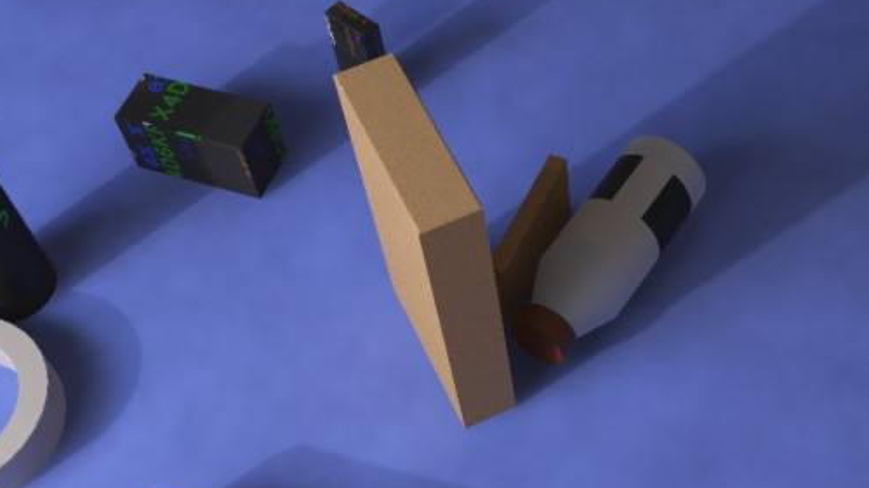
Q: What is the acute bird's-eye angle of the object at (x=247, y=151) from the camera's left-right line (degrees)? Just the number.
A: 23
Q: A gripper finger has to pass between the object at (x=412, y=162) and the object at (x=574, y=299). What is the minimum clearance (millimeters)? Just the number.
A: 12
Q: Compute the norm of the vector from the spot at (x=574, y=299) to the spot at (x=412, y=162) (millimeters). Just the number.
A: 135
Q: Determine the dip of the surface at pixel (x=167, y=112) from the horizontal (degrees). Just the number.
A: 0
